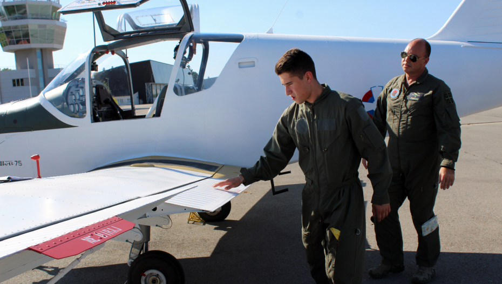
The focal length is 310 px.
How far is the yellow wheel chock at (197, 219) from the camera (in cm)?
433.2
